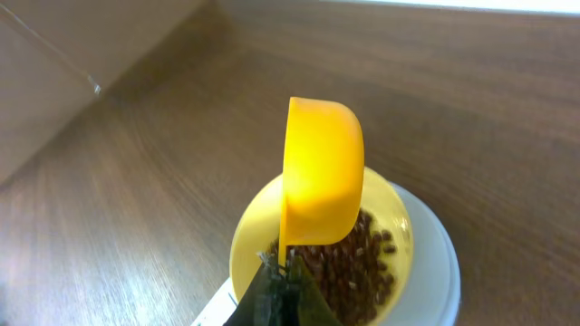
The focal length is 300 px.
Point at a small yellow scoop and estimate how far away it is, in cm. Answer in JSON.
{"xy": [323, 171], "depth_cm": 10.1}
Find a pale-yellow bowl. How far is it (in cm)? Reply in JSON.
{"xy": [258, 225], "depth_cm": 22.2}
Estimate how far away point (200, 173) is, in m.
0.404
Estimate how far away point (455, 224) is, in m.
0.232
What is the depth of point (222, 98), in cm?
49.2
